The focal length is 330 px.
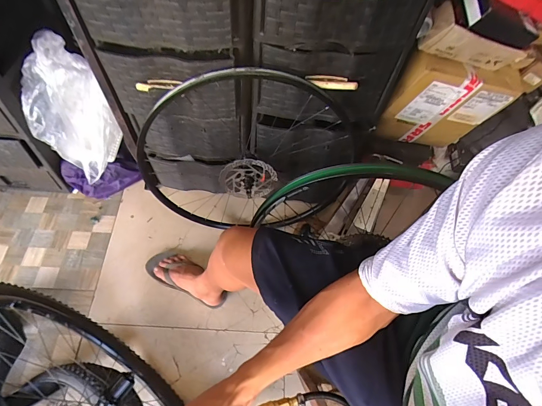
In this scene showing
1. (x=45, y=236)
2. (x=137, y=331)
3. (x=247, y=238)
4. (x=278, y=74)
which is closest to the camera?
(x=247, y=238)

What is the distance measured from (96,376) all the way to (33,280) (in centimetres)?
40.4

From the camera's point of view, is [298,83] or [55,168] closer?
[298,83]

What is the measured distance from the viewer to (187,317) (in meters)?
0.99

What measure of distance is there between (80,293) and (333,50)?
99.9 cm

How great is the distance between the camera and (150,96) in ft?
2.51

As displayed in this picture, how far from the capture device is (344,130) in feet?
2.75

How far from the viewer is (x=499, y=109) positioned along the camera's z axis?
2.913ft

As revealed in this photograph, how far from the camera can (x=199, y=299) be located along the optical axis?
39.69 inches

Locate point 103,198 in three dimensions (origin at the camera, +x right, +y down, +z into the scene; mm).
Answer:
(-613, -15, 1158)

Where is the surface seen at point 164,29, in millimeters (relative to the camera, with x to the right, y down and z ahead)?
(-211, -342, 631)

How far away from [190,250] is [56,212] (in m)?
0.52

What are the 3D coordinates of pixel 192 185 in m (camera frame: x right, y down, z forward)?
(-0.282, -0.064, 1.148)

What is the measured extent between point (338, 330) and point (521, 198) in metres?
0.28

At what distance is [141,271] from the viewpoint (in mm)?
1065

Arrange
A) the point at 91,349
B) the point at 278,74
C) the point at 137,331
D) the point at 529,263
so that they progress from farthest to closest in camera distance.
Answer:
the point at 137,331 > the point at 91,349 > the point at 278,74 > the point at 529,263

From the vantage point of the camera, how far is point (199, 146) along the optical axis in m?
0.98

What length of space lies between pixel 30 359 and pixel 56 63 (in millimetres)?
796

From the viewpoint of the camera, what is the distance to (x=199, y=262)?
3.528 feet

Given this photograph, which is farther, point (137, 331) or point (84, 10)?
point (137, 331)

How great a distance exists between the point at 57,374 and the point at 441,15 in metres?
1.25

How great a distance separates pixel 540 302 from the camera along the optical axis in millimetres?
217
